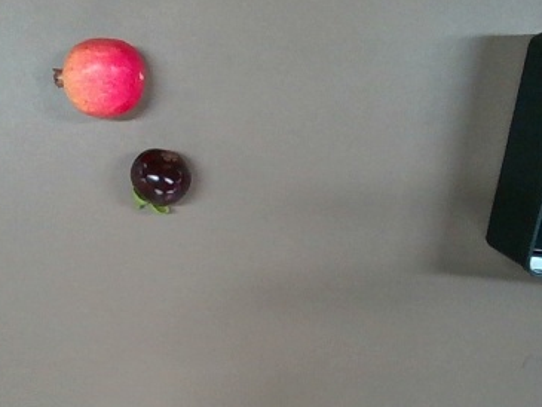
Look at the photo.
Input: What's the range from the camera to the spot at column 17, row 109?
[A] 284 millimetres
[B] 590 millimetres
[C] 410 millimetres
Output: B
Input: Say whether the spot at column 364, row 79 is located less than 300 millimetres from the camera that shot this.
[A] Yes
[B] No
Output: B
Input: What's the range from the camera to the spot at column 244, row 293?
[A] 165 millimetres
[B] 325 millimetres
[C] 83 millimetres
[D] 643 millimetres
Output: D
